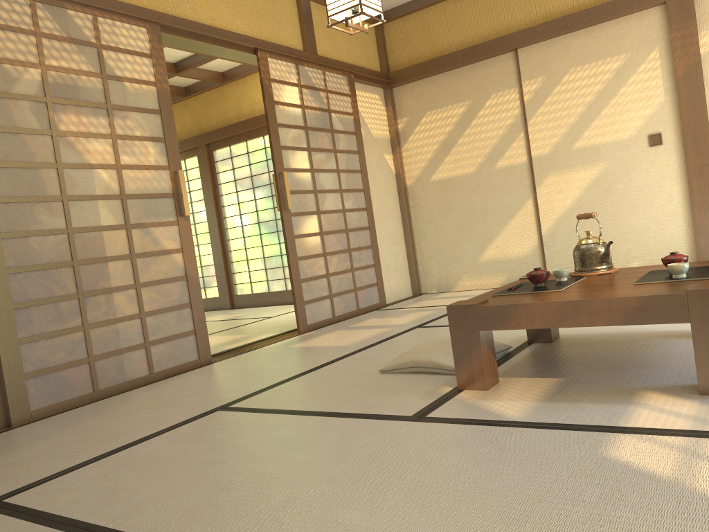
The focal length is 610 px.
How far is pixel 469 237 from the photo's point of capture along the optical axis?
628 cm

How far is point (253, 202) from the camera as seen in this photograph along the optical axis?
7884mm

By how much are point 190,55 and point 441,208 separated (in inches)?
132

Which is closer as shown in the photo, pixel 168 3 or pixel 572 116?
pixel 168 3

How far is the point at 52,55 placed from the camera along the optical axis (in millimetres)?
3405

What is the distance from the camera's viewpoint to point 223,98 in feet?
26.1

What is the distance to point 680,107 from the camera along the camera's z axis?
4999 mm

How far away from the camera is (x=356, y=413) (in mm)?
2389

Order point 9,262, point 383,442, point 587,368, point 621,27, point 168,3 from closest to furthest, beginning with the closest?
point 383,442 < point 587,368 < point 9,262 < point 168,3 < point 621,27

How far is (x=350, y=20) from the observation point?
10.7 ft

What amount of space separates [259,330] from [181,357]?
1584mm

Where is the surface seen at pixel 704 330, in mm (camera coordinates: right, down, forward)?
(1132, 209, 1986)

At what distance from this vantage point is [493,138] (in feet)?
19.7

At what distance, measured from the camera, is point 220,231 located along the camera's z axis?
27.0 feet

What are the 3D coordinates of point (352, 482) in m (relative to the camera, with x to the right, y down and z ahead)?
(-0.01, 0.60, 1.71)

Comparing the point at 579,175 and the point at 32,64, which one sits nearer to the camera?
the point at 32,64

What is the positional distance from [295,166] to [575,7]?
9.40 feet

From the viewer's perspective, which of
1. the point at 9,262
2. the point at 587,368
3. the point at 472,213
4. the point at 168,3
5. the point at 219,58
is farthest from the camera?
the point at 219,58

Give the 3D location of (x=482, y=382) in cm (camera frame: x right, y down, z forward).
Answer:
(51, 46, 245)

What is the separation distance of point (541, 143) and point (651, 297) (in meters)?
3.95

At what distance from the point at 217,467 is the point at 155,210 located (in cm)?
227

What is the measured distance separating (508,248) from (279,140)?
255cm

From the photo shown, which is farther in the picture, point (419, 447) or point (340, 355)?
point (340, 355)
